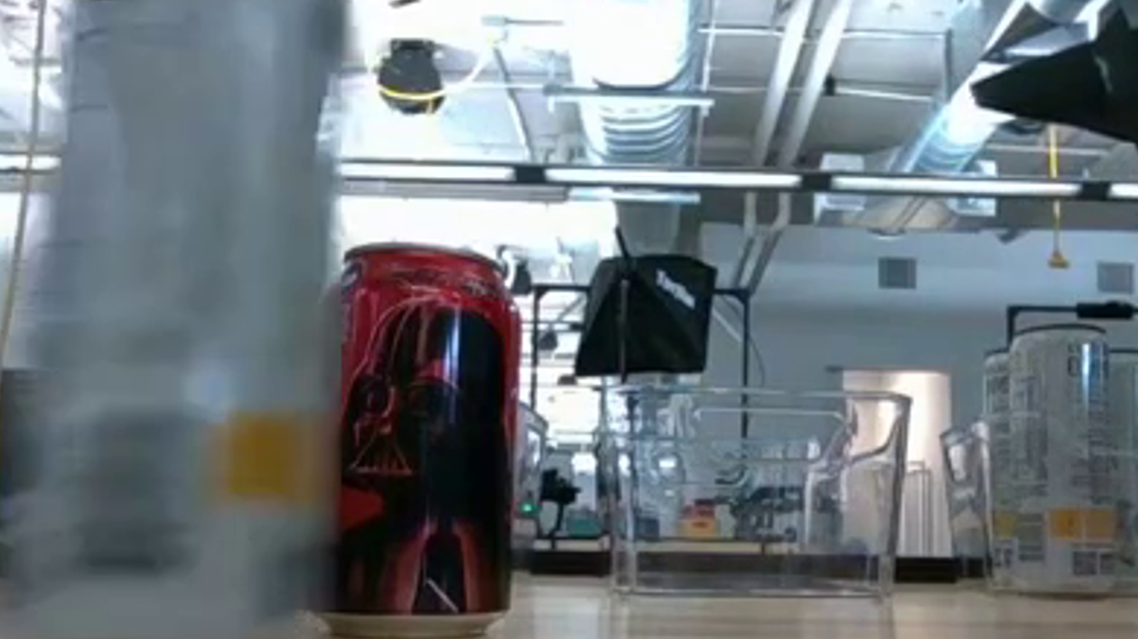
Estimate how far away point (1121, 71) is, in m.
0.383
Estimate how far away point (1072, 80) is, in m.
0.383
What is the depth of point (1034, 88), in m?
0.383
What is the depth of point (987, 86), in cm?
38.7
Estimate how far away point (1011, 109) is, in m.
0.386
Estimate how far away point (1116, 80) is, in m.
0.381
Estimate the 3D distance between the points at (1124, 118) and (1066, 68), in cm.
3.2
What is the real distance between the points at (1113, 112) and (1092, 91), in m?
0.012
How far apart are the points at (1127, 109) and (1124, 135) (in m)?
0.013
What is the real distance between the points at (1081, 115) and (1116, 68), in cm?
2.6
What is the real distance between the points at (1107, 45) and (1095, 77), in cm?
1.8
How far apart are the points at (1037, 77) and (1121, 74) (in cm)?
3.3
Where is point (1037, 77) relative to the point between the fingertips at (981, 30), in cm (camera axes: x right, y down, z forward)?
3.1, 0.7, 2.7
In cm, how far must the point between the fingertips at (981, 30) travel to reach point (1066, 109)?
5.0
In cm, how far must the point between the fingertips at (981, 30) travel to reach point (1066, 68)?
5.2
